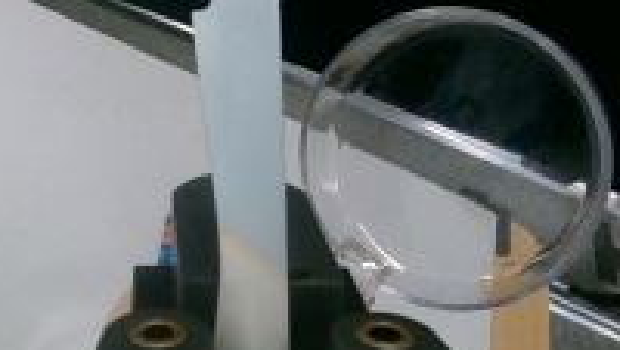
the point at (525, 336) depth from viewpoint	38.9 centimeters
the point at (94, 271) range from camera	29.1 centimeters
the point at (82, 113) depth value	35.9 centimeters
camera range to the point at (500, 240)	19.8 centimeters
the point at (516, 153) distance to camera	19.2 centimeters
